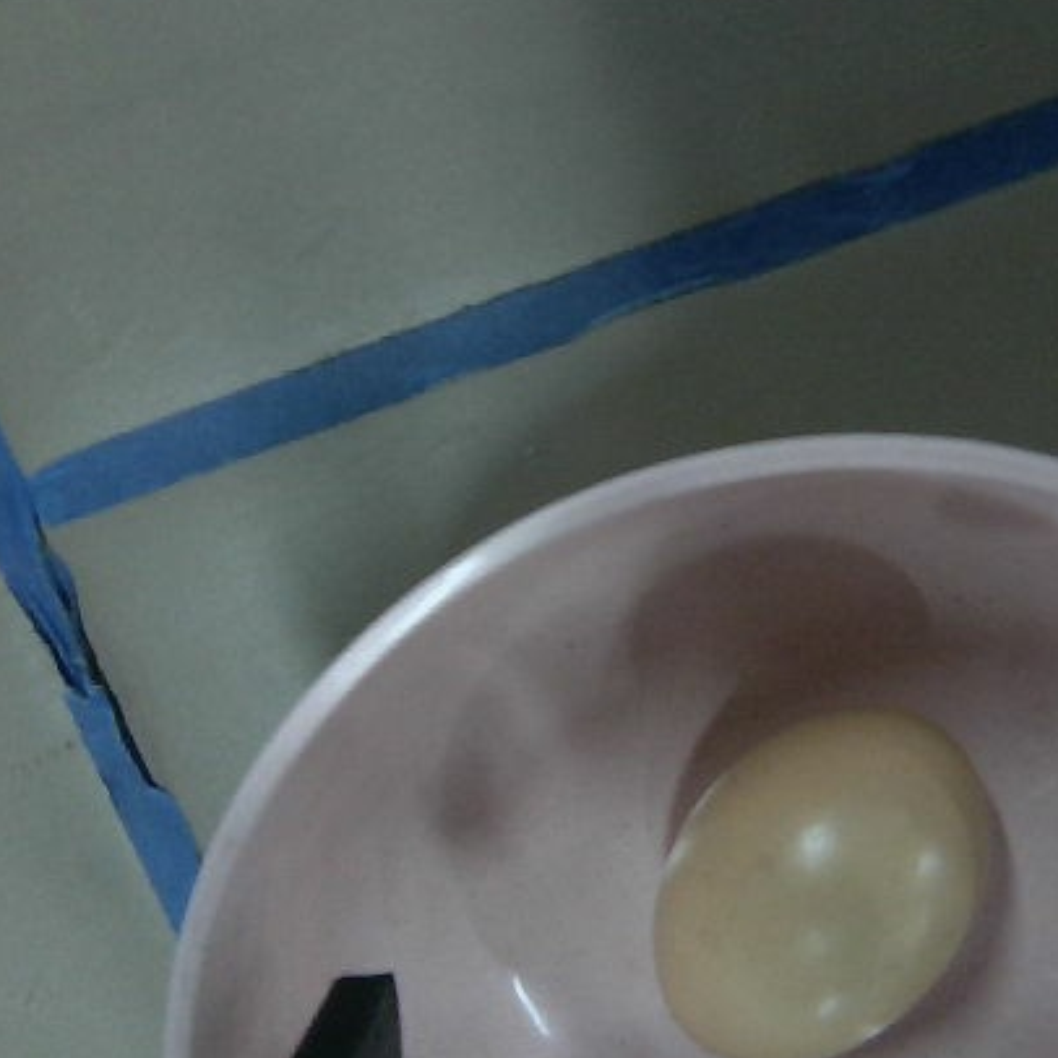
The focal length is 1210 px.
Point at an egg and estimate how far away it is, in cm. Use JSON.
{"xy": [819, 897], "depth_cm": 17.0}
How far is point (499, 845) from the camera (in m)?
0.18
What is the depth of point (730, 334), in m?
0.19
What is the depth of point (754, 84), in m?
0.18
